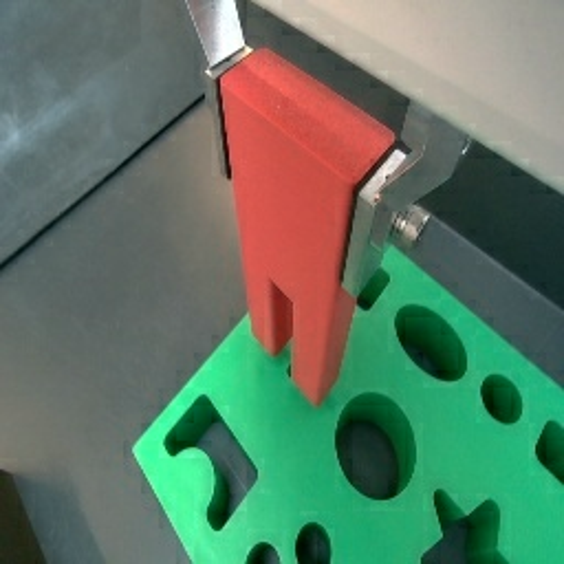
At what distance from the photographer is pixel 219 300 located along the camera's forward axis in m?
0.340

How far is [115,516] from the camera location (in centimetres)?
26.6

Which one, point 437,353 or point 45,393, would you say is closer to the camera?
point 437,353

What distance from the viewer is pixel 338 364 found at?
20.7cm

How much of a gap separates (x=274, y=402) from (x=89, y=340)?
0.662 feet

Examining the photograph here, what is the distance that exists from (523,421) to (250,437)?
18.2 cm

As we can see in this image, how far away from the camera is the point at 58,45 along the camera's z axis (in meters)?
0.395

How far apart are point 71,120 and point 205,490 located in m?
0.361

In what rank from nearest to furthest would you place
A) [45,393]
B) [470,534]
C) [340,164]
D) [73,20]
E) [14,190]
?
[340,164], [470,534], [45,393], [14,190], [73,20]

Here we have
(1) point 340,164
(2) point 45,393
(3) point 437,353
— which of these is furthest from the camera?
(2) point 45,393

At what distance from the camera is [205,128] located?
17.66 inches

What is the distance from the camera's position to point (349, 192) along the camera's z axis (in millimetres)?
107

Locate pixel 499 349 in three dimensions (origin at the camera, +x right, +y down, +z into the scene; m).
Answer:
(0.162, 0.037, 0.247)

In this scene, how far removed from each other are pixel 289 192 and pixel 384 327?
161 millimetres

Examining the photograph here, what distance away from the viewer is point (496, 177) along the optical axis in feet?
0.983

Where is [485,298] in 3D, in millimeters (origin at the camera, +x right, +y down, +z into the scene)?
(196, 12, 319)

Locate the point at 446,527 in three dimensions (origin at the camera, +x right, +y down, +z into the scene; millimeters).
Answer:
(122, 132, 243)

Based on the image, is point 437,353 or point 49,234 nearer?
point 437,353

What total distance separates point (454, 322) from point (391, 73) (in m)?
0.220

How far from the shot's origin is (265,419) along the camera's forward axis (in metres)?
0.238

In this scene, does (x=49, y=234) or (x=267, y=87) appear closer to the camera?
(x=267, y=87)

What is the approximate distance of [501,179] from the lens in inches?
11.74

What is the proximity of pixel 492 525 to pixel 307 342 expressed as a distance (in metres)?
0.149
